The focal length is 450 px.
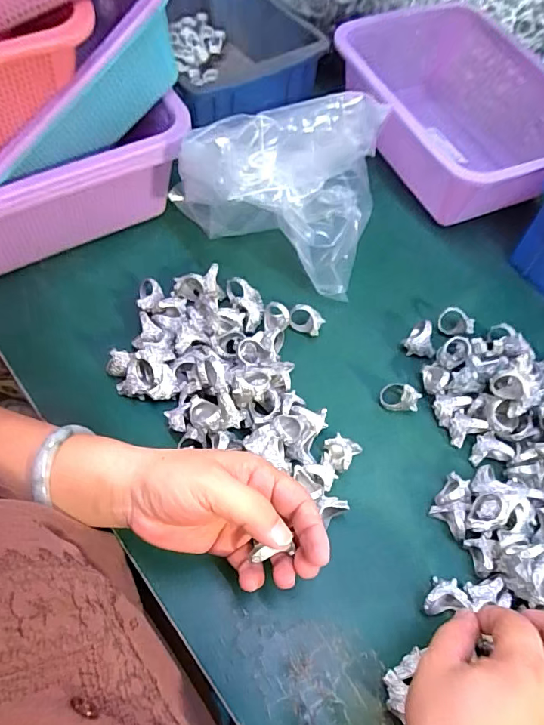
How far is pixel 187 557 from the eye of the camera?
30.6 centimetres

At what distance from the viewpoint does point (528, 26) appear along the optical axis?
0.777 meters

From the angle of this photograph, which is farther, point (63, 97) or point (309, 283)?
point (309, 283)

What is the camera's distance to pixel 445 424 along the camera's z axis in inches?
15.42

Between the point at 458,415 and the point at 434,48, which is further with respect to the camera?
the point at 434,48

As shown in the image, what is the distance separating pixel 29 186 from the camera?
15.25 inches

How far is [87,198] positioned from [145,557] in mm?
306

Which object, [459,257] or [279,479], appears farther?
[459,257]

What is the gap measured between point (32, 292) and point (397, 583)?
16.10 inches

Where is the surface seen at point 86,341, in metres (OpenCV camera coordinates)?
(-0.168, -0.007, 0.416)

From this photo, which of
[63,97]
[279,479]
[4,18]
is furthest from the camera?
[63,97]

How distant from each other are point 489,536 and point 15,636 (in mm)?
318

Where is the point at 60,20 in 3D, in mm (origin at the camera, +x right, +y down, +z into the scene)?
(-141, -207, 367)

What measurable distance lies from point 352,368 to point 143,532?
25.2cm

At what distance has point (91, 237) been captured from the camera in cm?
48.2

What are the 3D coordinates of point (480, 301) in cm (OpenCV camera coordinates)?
(21.1, -4.5, 50.5)

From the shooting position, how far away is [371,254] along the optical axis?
1.696 ft

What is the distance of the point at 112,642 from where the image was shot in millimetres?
185

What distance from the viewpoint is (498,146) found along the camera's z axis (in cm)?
68.9

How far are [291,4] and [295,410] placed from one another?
50.0 centimetres

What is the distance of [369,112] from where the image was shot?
0.462 metres

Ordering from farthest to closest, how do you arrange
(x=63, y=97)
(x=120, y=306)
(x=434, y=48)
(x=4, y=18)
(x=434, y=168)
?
1. (x=434, y=48)
2. (x=434, y=168)
3. (x=120, y=306)
4. (x=63, y=97)
5. (x=4, y=18)

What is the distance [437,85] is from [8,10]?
1.721 ft
